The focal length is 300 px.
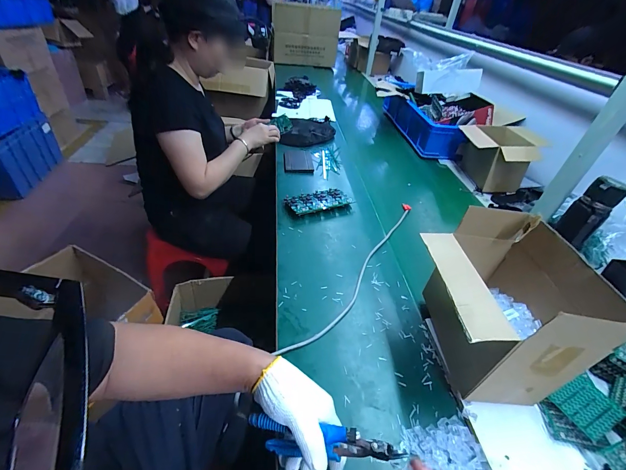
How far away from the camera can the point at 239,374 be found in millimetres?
389

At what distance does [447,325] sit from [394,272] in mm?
171

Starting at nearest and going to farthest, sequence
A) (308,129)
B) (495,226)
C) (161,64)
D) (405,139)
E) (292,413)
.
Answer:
1. (292,413)
2. (495,226)
3. (161,64)
4. (308,129)
5. (405,139)

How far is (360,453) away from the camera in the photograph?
37.4 centimetres

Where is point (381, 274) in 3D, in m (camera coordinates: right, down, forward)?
(0.162, 0.094, 0.713)

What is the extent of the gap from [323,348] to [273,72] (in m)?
2.00

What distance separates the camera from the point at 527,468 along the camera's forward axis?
43.1cm

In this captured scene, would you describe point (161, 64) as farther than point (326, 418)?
Yes

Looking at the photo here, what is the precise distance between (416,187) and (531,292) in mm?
917

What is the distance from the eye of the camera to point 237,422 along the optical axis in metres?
0.56

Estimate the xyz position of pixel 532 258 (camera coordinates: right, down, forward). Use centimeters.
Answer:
(39.5, 4.2, 54.3)

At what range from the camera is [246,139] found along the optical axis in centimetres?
93.9

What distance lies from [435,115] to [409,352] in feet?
3.60

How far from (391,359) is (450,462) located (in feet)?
0.55

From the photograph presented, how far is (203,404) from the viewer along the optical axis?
545mm

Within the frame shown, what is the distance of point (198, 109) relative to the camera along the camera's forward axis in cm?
90.6

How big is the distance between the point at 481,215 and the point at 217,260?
87.7 centimetres

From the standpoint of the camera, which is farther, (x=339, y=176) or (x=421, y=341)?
(x=339, y=176)

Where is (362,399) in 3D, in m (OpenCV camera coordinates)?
(0.080, 0.267, 0.490)

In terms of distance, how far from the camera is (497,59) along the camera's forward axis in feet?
4.45

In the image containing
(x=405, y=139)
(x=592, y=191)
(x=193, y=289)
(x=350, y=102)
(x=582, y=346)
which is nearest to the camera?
(x=582, y=346)

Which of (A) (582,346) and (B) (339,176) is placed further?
(B) (339,176)

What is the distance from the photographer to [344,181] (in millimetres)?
998
